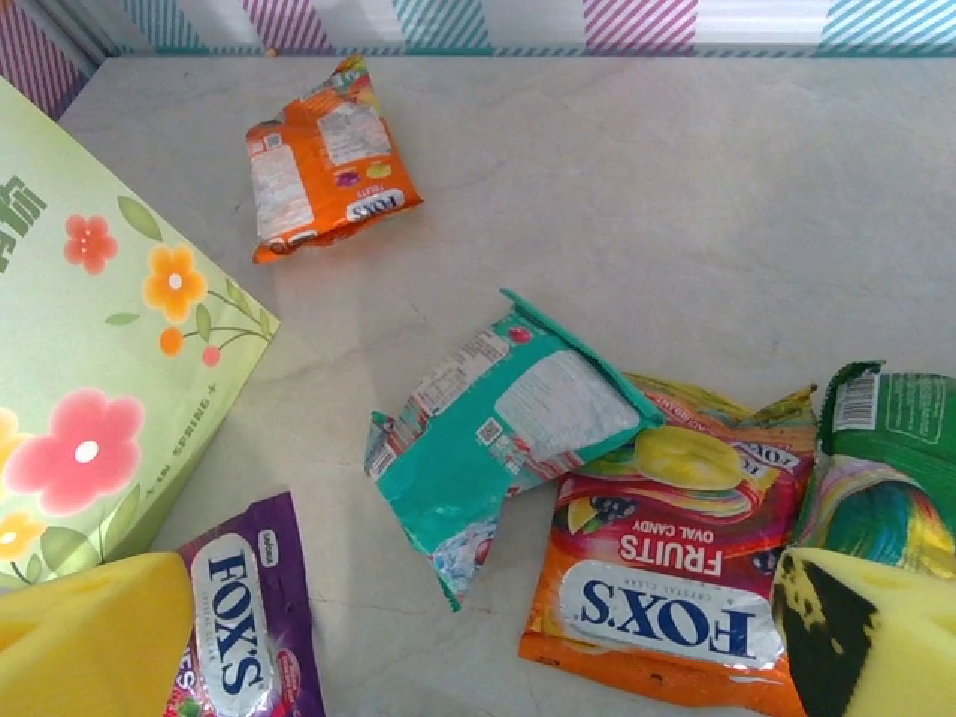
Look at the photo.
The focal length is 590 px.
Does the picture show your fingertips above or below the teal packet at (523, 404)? below
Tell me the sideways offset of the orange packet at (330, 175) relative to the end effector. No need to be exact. left by 0.11 meters
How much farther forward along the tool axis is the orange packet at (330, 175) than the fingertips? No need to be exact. approximately 0.37 meters
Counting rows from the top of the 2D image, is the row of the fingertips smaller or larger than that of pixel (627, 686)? smaller
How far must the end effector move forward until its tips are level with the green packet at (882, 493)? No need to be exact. approximately 0.13 meters
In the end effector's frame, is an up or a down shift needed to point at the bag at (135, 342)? down
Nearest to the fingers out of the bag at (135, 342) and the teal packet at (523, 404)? the teal packet
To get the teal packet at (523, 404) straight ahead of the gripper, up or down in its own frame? down
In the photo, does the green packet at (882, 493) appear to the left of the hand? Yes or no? no
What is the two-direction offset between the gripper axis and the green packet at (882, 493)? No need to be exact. right by 0.17 meters, down by 0.08 meters
